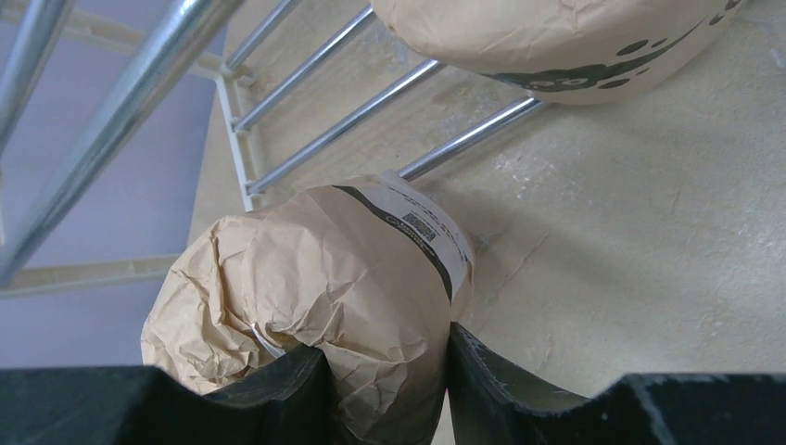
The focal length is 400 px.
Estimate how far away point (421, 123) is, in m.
0.269
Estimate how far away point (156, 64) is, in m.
0.087
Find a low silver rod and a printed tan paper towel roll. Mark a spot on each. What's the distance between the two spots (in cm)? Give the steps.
Low silver rod: pixel (195, 19), depth ≈ 7.9 cm
Printed tan paper towel roll: pixel (339, 269), depth ≈ 10.1 cm
Difference across the image ≈ 5.8 cm
Depth difference = 10.1 - 7.9 = 2.2 cm
Straight-line distance = √(difference across the image² + depth difference²) = √(5.8² + 2.2²) = 6.2 cm
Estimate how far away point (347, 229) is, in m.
0.110
